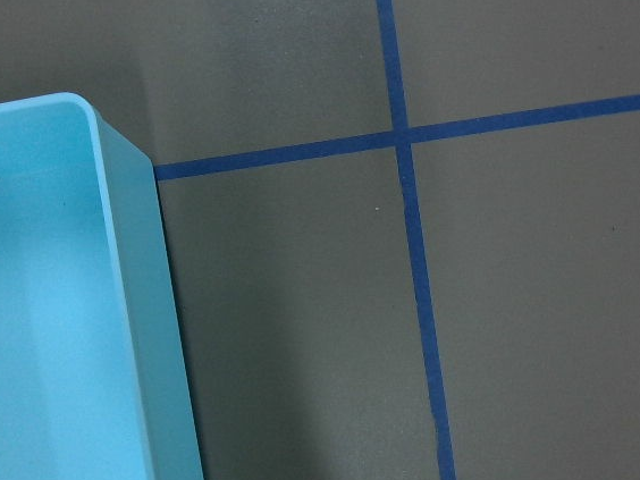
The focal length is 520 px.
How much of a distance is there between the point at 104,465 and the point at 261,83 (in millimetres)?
278

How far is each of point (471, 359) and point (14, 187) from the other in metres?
0.327

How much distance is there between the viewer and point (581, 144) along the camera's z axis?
13.55 inches

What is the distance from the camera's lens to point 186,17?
1.143ft

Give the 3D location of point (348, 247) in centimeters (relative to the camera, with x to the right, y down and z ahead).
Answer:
(1.9, 0.5, 34.8)

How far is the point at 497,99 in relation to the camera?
345mm

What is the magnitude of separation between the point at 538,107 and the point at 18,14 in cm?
35.1

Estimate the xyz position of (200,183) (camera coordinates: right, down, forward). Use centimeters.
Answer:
(-8.0, -3.8, 34.9)

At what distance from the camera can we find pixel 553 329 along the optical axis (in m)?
0.345

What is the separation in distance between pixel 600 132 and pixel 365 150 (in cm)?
15.3

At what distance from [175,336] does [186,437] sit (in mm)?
63

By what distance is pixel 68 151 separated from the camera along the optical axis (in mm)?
319

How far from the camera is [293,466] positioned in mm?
349

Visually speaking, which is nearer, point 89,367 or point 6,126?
point 6,126

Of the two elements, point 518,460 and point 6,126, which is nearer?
point 6,126

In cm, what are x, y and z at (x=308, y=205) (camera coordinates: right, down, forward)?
(-0.8, -2.3, 34.8)

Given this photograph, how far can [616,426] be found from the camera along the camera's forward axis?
0.345m

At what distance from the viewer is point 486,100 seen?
34.5 cm

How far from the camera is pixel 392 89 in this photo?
0.346m

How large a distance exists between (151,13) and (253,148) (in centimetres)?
11.3
